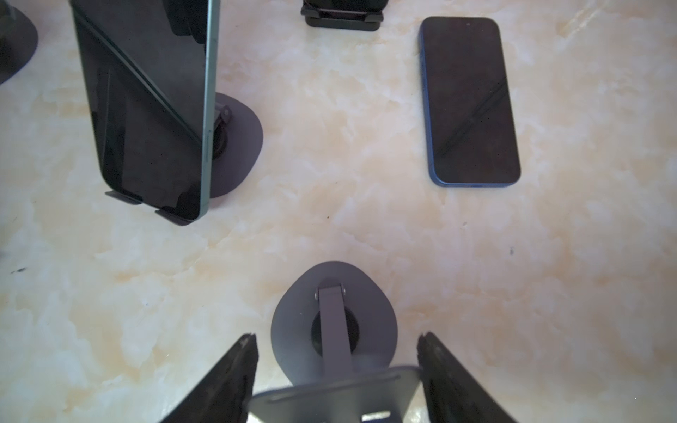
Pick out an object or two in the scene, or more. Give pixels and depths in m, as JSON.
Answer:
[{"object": "blue phone", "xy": [471, 102], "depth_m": 0.198}, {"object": "empty stand", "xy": [293, 311], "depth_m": 0.162}]

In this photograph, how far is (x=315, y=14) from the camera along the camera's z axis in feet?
0.659

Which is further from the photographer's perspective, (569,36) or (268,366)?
(569,36)

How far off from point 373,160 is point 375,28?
0.119 m

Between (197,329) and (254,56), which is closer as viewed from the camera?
(197,329)

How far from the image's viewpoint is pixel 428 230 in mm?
182

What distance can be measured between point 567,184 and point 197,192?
27.8 cm

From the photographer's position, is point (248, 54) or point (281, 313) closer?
point (281, 313)

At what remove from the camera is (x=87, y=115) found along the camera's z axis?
0.633 feet

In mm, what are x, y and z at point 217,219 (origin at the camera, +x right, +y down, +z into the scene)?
(-90, 5, 178)

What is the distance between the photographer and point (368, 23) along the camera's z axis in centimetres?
21.0

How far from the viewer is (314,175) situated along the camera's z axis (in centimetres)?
18.8

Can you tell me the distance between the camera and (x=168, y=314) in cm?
16.4

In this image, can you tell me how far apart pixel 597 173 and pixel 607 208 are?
0.092 ft

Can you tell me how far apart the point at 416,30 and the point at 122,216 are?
0.289 m

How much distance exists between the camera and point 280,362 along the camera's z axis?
0.155 meters

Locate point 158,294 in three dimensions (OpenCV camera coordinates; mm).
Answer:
(-125, 54, 166)

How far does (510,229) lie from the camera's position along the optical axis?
0.606 feet
